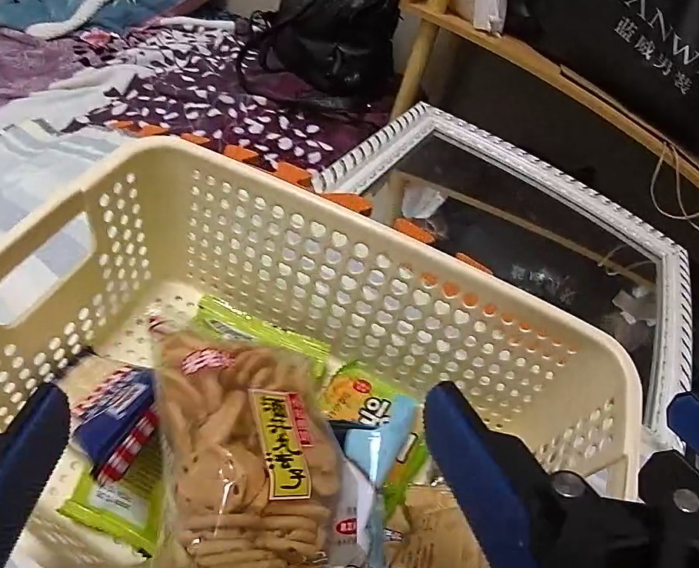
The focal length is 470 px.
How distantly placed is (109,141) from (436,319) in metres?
0.384

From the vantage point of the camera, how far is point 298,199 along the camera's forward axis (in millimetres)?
227

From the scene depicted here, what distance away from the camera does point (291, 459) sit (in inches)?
5.31

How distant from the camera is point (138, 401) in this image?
5.89 inches

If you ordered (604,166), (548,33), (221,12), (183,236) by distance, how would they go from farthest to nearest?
(221,12) → (604,166) → (548,33) → (183,236)

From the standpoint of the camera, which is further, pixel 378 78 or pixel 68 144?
pixel 378 78

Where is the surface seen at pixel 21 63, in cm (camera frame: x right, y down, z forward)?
(-56.4, -39.9, 62.6)

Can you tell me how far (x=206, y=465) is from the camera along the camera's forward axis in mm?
125

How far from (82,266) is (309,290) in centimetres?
12.1

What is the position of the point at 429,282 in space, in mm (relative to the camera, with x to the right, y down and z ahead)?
(39, -1, 231)

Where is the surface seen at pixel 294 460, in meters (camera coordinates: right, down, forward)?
(-0.015, 0.053, 0.135)

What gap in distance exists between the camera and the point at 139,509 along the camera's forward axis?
17.5 cm

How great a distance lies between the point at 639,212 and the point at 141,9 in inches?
43.42

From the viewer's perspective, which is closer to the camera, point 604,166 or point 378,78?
point 378,78

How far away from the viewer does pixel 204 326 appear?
24.3cm

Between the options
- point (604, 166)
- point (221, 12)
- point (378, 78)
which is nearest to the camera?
point (378, 78)

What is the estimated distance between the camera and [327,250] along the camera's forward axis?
238 millimetres

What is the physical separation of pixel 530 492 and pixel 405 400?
11.0 centimetres

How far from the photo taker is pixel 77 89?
600 millimetres

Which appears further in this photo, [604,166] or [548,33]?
[604,166]

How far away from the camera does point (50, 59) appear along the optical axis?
65.3 centimetres

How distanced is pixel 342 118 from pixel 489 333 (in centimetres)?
55.1

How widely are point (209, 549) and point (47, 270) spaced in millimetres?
251
